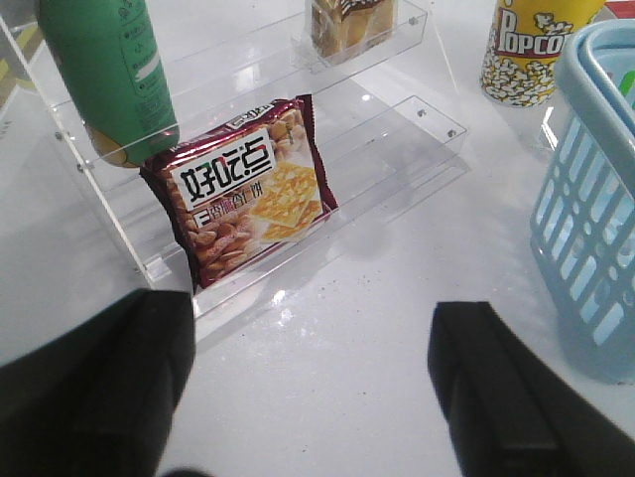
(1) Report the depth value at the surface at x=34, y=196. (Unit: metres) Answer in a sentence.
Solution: The camera sees the surface at x=34, y=196 at a depth of 0.492 metres.
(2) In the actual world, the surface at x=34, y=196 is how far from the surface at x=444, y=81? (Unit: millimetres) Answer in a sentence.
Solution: In the real scene, the surface at x=34, y=196 and the surface at x=444, y=81 are separated by 487 millimetres, point to point.
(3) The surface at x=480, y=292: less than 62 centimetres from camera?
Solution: Yep
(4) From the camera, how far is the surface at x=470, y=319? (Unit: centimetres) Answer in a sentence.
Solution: In this image, the depth of the surface at x=470, y=319 is roughly 10.2 centimetres.
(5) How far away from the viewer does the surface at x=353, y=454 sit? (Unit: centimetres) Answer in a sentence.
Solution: Seen from the camera, the surface at x=353, y=454 lies at a depth of 33.8 centimetres.
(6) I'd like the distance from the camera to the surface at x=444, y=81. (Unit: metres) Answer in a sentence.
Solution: Seen from the camera, the surface at x=444, y=81 lies at a depth of 0.619 metres.
